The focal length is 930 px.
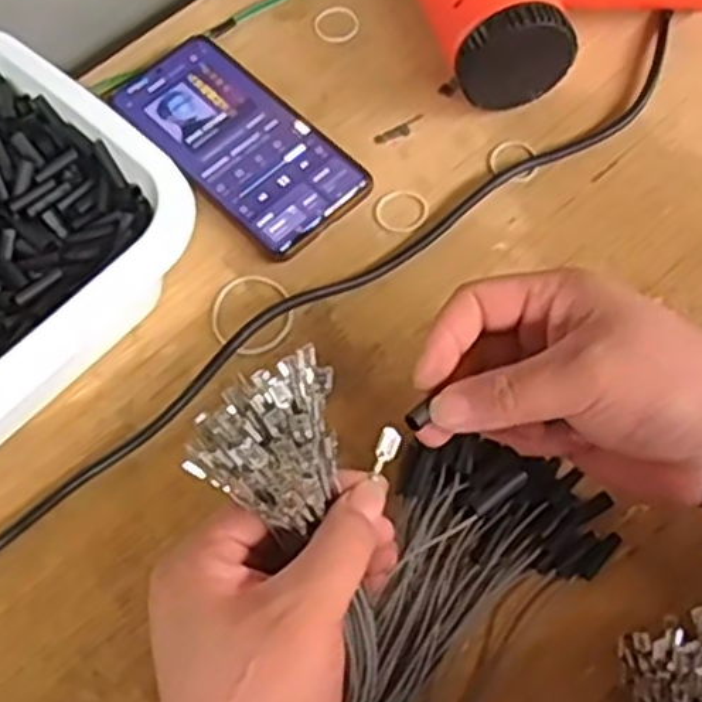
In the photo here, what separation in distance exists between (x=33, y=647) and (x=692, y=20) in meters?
0.519

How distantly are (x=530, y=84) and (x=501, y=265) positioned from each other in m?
0.111

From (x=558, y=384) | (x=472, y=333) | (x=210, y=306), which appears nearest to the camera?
(x=558, y=384)

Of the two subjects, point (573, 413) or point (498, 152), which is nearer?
point (573, 413)

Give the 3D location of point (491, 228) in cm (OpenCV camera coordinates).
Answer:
(8.0, -7.0, 52.1)

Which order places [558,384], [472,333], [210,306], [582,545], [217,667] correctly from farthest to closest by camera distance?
[210,306], [582,545], [472,333], [558,384], [217,667]

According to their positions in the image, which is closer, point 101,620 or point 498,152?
point 101,620

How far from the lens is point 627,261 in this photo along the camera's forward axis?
0.505 meters

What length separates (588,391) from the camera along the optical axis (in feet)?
1.157

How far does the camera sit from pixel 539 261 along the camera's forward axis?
19.96 inches

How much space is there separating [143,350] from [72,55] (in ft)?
0.902

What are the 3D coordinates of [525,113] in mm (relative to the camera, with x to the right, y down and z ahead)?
(107, -145, 558)

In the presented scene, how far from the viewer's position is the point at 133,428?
1.602ft

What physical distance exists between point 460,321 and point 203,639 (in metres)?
0.163

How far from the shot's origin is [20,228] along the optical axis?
0.476m

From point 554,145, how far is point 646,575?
0.254 m

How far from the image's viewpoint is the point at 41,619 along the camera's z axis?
44.6 centimetres

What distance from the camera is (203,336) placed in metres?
0.509

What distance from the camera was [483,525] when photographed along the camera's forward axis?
0.437m

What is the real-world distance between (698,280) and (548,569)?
0.183 meters

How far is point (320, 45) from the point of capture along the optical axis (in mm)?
597

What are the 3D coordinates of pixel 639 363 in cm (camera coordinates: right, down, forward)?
(11.0, 0.4, 35.1)

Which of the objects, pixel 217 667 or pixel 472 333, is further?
pixel 472 333
